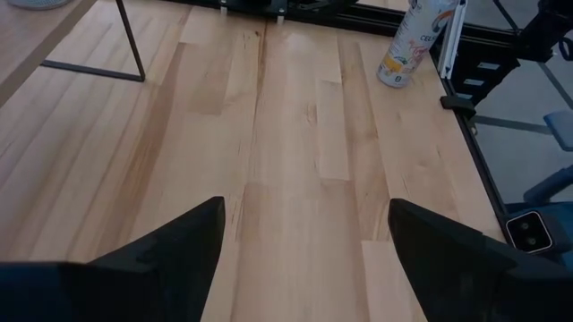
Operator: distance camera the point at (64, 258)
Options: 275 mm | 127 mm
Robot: 275 mm
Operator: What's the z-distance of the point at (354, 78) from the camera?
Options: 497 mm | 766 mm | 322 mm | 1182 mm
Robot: 497 mm
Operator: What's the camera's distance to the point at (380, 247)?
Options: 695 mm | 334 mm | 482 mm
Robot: 334 mm
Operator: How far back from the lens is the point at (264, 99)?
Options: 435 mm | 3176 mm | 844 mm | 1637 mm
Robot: 435 mm
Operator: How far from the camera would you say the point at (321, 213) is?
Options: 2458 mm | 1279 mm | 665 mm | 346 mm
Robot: 346 mm
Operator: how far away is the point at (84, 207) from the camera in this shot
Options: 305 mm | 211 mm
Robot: 305 mm
